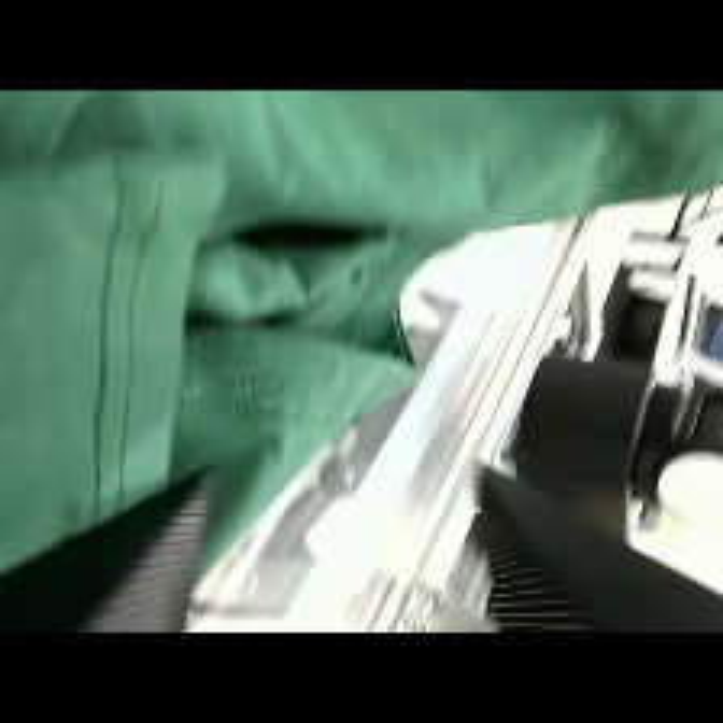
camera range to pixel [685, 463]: 458 mm
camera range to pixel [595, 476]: 478 mm
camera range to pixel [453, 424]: 450 mm
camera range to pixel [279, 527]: 311 mm
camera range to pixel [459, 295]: 426 mm
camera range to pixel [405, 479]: 402 mm
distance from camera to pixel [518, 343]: 520 mm
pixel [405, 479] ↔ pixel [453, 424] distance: 63 mm
